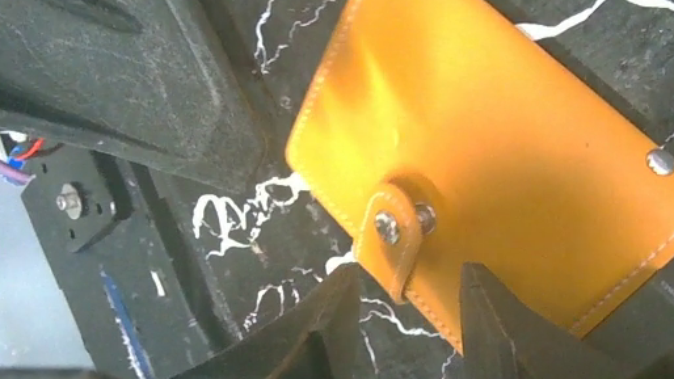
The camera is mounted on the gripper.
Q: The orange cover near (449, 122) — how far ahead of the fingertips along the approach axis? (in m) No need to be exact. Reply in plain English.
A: Counting only the direction the gripper points, the orange cover near (449, 122) is ahead of the jaw tips by 0.03 meters.
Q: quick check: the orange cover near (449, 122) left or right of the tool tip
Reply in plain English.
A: The lateral correction needed for the orange cover near (449, 122) is to the right.
